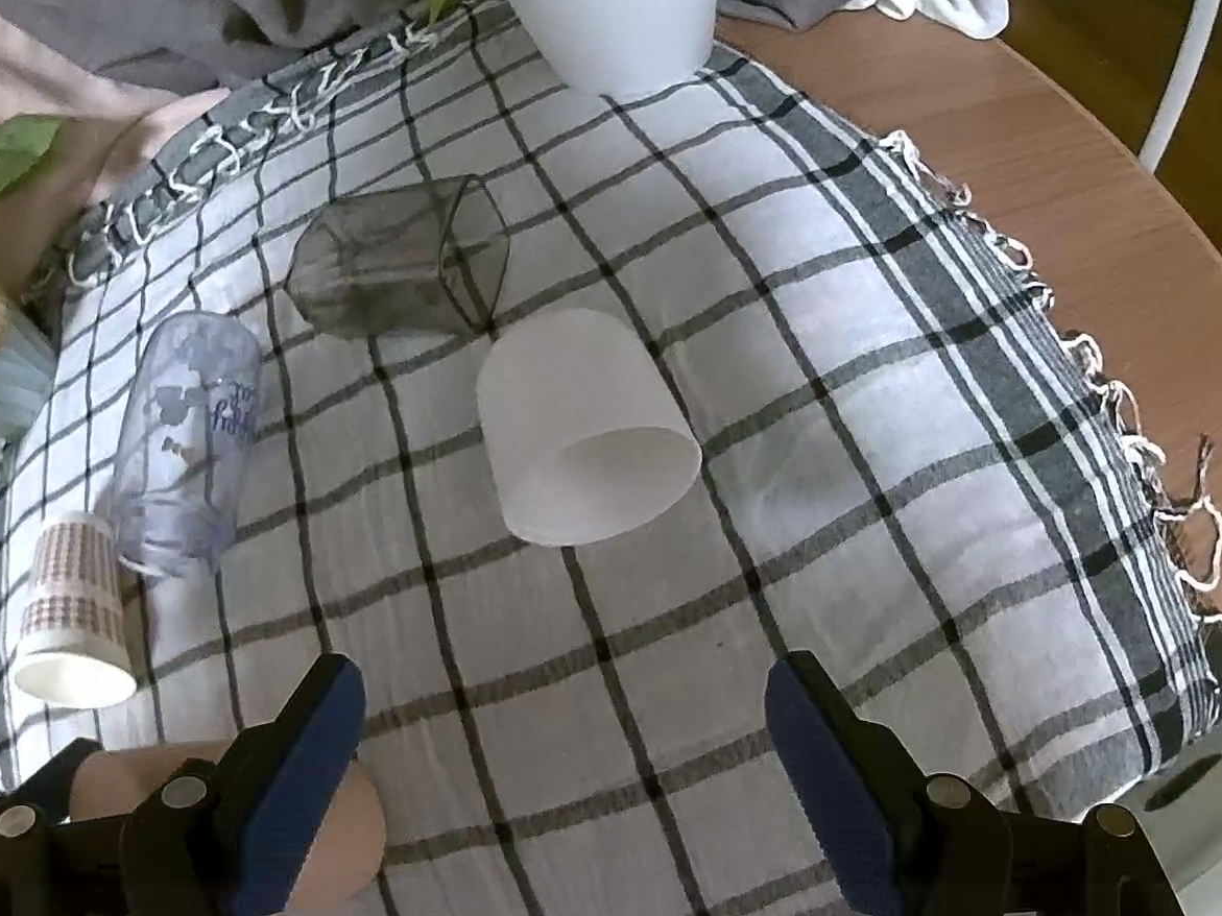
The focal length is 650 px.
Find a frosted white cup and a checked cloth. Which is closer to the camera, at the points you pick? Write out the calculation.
Frosted white cup: pixel (592, 449), depth: about 19.3 cm
Checked cloth: pixel (916, 501), depth: about 21.5 cm
Depths: 19.3 < 21.5
Answer: frosted white cup
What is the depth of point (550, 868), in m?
0.203
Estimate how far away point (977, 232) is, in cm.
23.9
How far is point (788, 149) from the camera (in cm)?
28.8
